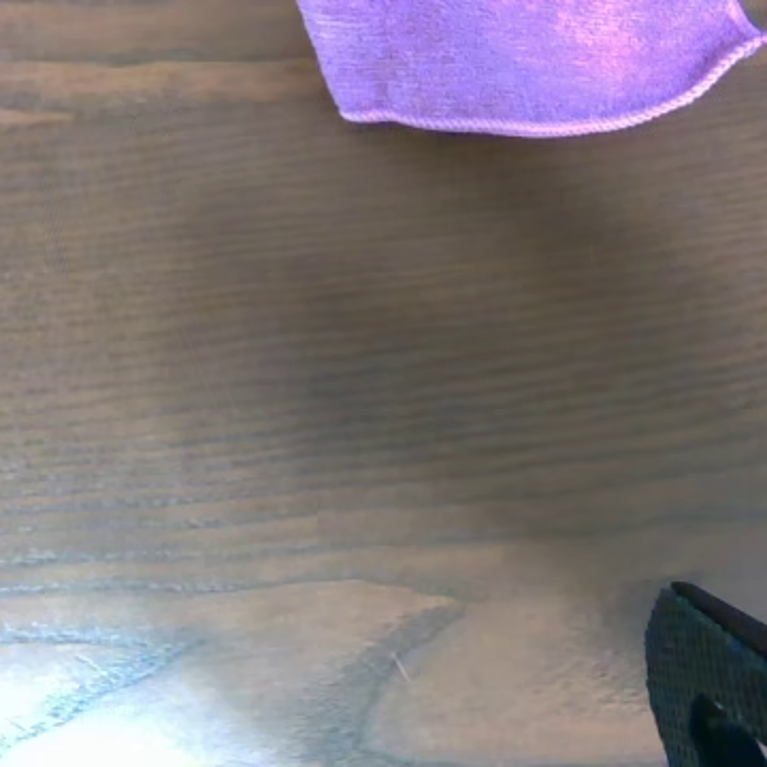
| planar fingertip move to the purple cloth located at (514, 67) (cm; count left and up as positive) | -7, +7 |
